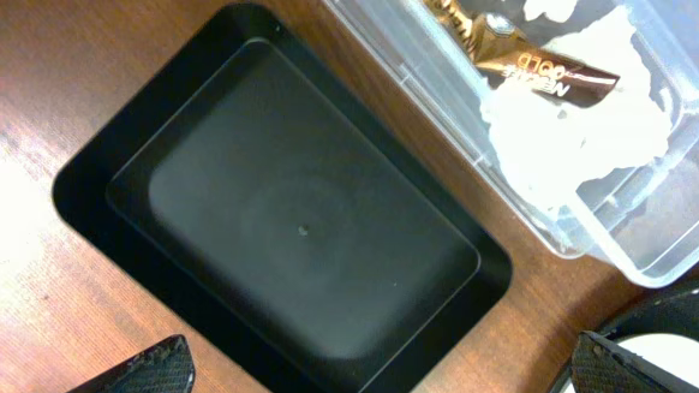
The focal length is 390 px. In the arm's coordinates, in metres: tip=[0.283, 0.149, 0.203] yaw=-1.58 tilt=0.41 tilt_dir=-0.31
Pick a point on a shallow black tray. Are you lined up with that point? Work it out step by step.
Shallow black tray: at (244, 190)
Where the gripper would land: (350, 241)
Gap right in the picture ≈ -0.079 m
Gap up in the picture ≈ 0.039 m
Picture right, in the arm's axes = (cos(yaw), sin(yaw)) = (cos(-1.58), sin(-1.58)) = (-0.009, -1.000)
Picture up, in the arm's axes = (-sin(yaw), cos(yaw)) = (1.000, -0.009)
Move = gap right × picture right + gap up × picture up = -0.079 × (-0.009, -1.000) + 0.039 × (1.000, -0.009) = (0.040, 0.079) m
New position = tip + move = (0.283, 0.149) + (0.040, 0.079) = (0.323, 0.228) m
Length of the move = √(0.040² + 0.079²) = 0.089 m
Lined up (within 0.02 m)? 0.089 ≥ 0.02, so no
